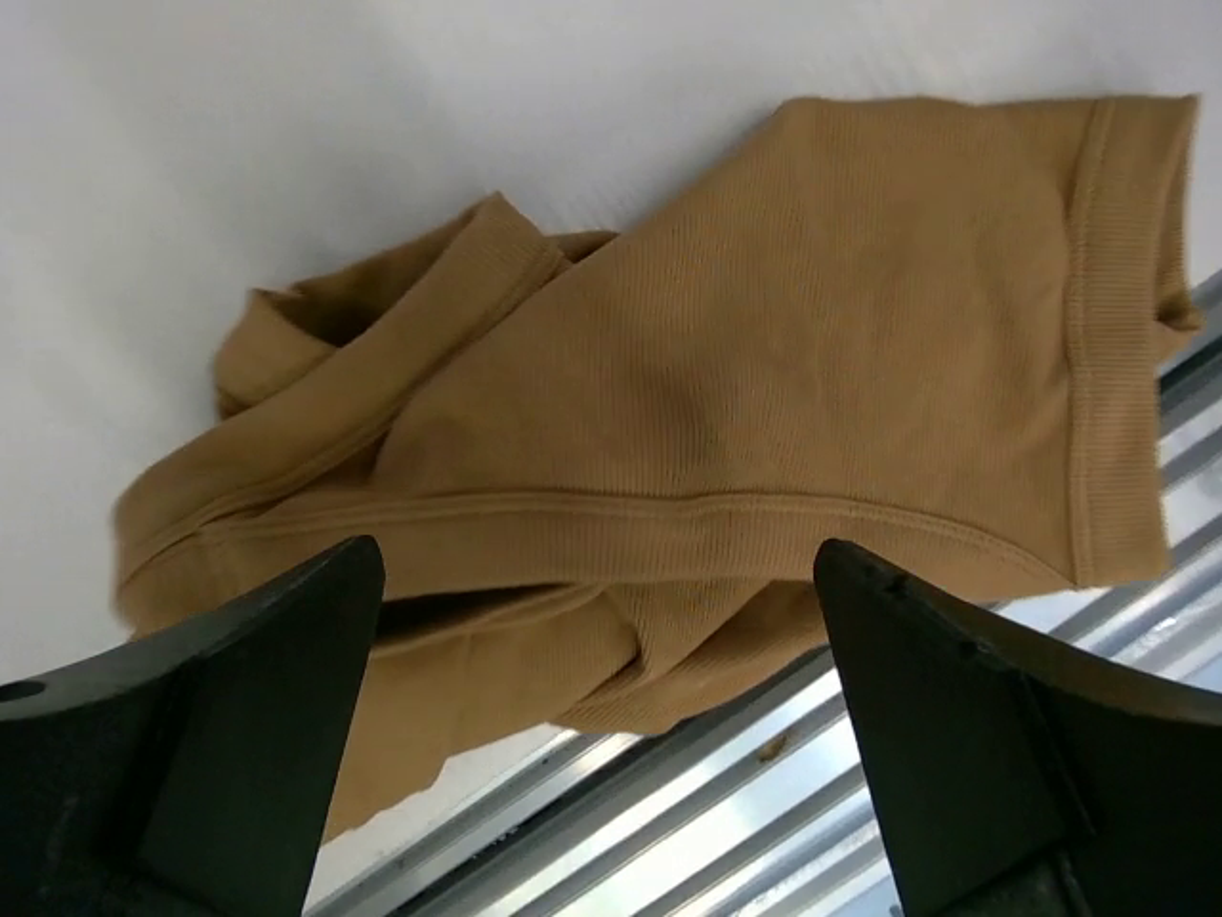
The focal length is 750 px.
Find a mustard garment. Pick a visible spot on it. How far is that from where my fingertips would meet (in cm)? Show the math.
Where the fingertips would meet: at (604, 562), depth: about 14.9 cm
Mustard garment: at (888, 335), depth: about 20.6 cm
Ahead = object depth - fingertip depth = 20.6 - 14.9 = 5.7 cm
Right of the fingertips: about 7.8 cm
Down from the fingertips: about -5.5 cm
Straight-line distance = sqrt(ahead^2 + right^2 + down^2) = sqrt(5.7^2 + 7.8^2 + (-5.5)^2) = 11.1 cm
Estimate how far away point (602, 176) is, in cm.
21.7
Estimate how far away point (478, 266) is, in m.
0.18
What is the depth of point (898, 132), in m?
0.20
